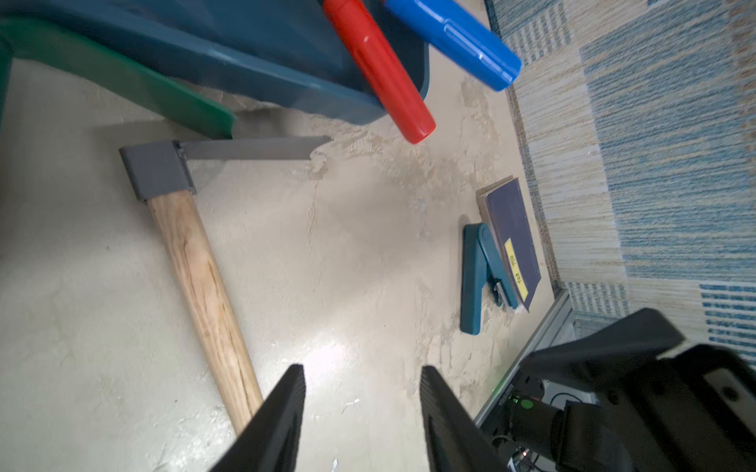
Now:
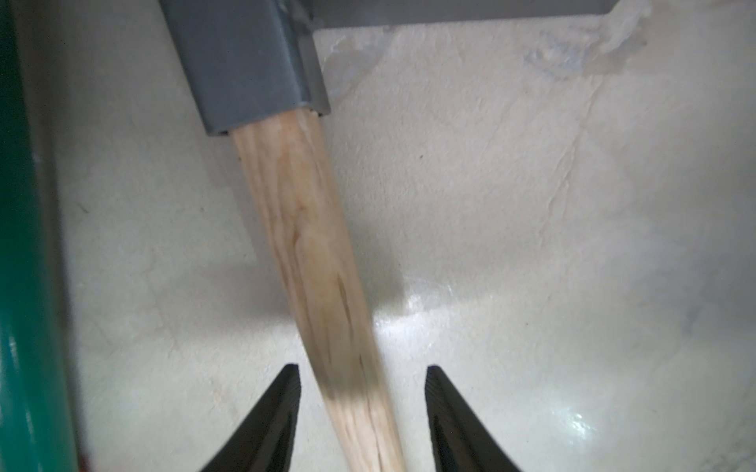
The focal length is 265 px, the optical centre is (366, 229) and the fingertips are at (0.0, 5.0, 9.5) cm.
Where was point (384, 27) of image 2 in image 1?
[221, 160]
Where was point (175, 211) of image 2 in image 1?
[86, 251]
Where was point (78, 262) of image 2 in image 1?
out of view
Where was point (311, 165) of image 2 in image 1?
[192, 212]
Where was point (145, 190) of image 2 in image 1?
[61, 239]
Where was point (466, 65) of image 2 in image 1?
[260, 175]
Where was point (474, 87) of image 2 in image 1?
[265, 183]
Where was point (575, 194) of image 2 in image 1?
[318, 225]
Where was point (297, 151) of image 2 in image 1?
[185, 206]
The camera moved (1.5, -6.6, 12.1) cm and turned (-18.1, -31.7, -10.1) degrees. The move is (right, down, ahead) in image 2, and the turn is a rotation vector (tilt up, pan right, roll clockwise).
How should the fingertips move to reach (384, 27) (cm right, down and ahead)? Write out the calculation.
In image 1: (221, 160)
Lens distortion: small
Corrected for the turn = (221, 160) rotated by (18.1, 31.7, 10.1) degrees = (394, 60)
Disparity in y = 60 - 27 = 33 px
Pixels from centre = 60 - 229 = -169 px
Depth = (focal length * move down - pixels from centre * move ahead) / disparity = (265 * (-6.6) - (-169) * 12.1) / 33 = (-1749 - (-2044.9)) / 33 = 295.9 / 33 = 9.0 cm
Right of the camera: about 0.6 cm
Down from the camera: about -6.5 cm
Offset = (right, down, depth) - fingertips = (0.6, -6.5, 9.0) - (0.0, 5.0, 9.5) = (0.6, -11.5, -0.5) cm
Would the fingertips close on that exact spot? no
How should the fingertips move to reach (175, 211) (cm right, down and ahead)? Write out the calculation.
In image 1: (86, 251)
Lens distortion: small
Corrected for the turn = (86, 251) rotated by (18.1, 31.7, 10.1) degrees = (297, 144)
Disparity in x = 297 - 175 = 122 px
Pixels from centre = 297 - 366 = -69 px
Depth = (focal length * move right - pixels from centre * move ahead) / disparity = (265 * 1.5 - (-69) * 12.1) / 122 = (397.5 - (-834.9)) / 122 = 1232.4 / 122 = 10.1 cm
Right of the camera = (x - centre x) * depth / focal length = (175 - 366) * 10.1 / 265 = -7.3 cm
Down from the camera = (y - centre y) * depth / focal length = (211 - 229) * 10.1 / 265 = -0.7 cm
Offset = (right, down, depth) - fingertips = (-7.3, -0.7, 10.1) - (0.0, 5.0, 9.5) = (-7.3, -5.7, 0.6) cm
Would the fingertips close on that exact spot? no
